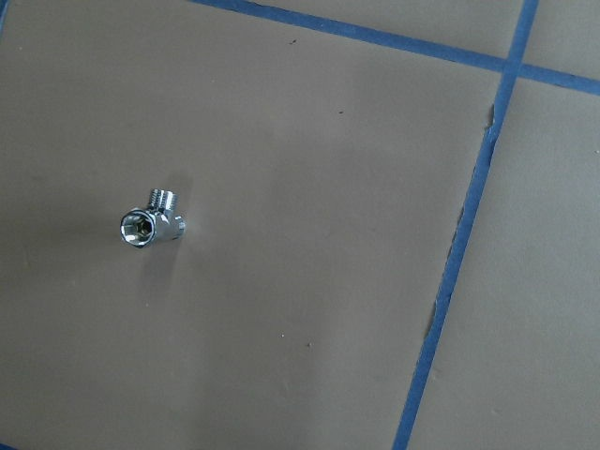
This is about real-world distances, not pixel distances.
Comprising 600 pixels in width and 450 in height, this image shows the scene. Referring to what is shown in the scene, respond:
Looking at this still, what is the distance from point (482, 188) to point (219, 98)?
0.674 ft

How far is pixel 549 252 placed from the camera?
0.305m

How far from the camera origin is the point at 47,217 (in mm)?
350

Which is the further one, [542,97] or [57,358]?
[57,358]

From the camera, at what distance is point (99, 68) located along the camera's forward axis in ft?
1.125

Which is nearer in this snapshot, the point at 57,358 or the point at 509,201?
the point at 509,201

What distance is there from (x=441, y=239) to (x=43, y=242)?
1.023 ft

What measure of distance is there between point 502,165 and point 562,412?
18.1 centimetres

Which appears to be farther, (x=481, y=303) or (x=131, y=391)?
(x=131, y=391)

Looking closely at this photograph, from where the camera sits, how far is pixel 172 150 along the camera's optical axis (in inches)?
13.26

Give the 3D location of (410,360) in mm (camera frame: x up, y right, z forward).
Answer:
(-100, 80, 317)

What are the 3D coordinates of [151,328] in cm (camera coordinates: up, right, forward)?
(-8.2, -11.8, 34.0)

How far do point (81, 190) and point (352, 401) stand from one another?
267mm

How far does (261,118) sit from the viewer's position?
0.328 m

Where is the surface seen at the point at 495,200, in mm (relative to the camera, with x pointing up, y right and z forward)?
(17, 139, 309)

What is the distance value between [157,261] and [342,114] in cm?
18.1

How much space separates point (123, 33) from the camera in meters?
0.340

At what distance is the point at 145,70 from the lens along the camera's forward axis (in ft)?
1.111

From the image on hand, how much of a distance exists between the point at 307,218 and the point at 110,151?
165mm

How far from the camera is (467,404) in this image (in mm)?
313

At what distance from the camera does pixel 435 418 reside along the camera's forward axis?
12.44 inches
